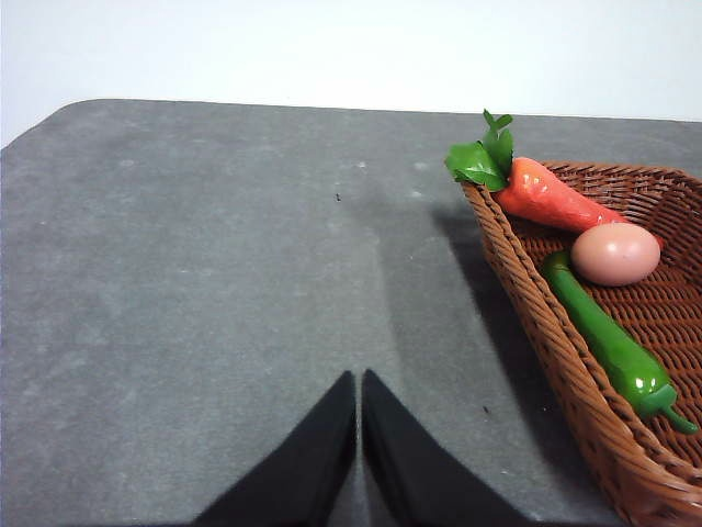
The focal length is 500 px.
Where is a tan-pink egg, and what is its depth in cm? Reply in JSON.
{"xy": [616, 253], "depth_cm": 33.3}
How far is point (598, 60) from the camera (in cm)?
71.7
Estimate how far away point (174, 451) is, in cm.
23.9
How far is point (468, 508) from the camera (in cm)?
6.8
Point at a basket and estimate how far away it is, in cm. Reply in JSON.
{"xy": [570, 331], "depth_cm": 23.1}
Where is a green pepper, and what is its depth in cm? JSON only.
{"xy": [610, 346], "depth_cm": 25.8}
